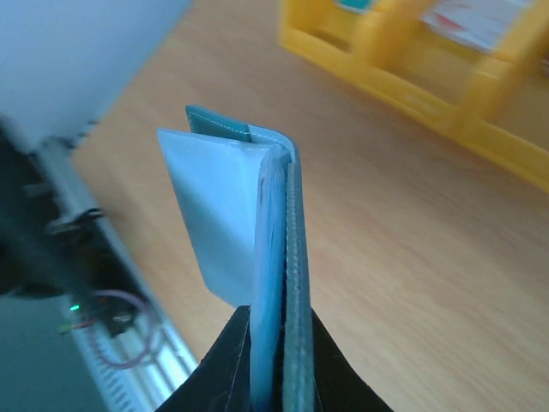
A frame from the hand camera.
Is pixel [194, 297] more than 80 cm from where the picture was taken?
=> No
Tell me the distance from the camera to pixel [486, 27]. Answer in cm.
=> 33.1 cm
What's the length of the vector from pixel [438, 293] to pixel [497, 24] in cm?
=> 26.8 cm
Please tell me the depth of pixel [438, 293] as seen from the camera. Answer in cm.
=> 31.0 cm
camera to pixel [412, 169] distance pls
Answer in cm.
=> 34.8 cm
